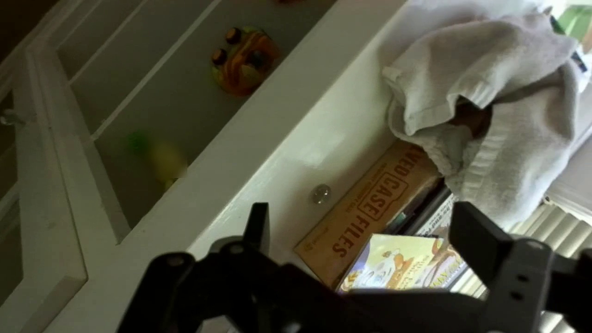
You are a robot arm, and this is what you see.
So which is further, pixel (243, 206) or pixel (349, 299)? Looks like pixel (243, 206).
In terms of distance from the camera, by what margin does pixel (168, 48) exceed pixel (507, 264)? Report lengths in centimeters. It's 72.0cm farther away.
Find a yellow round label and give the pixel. The camera can't see the yellow round label from here.
